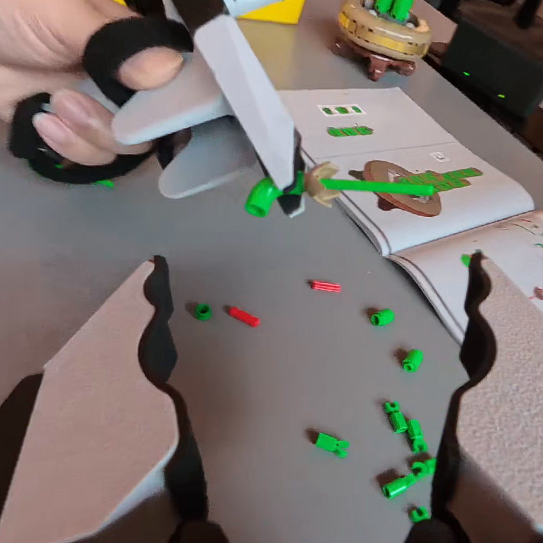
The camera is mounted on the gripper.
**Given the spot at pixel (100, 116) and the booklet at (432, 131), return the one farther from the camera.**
The booklet at (432, 131)

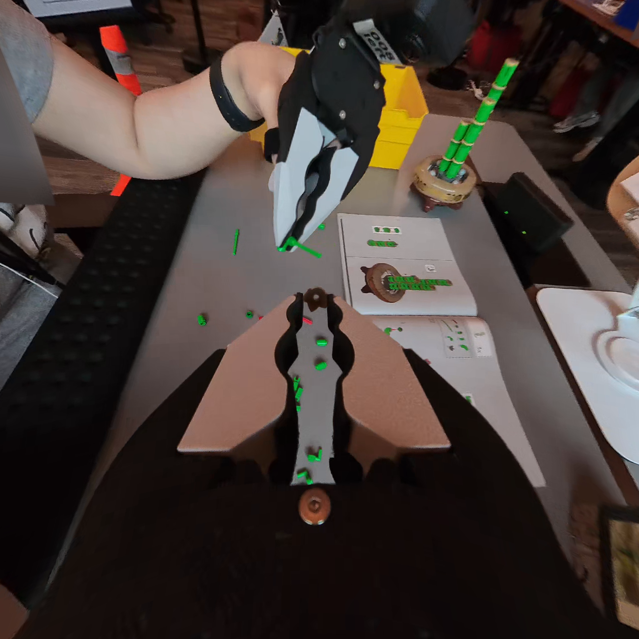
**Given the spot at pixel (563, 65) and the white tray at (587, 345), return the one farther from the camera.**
The spot at pixel (563, 65)

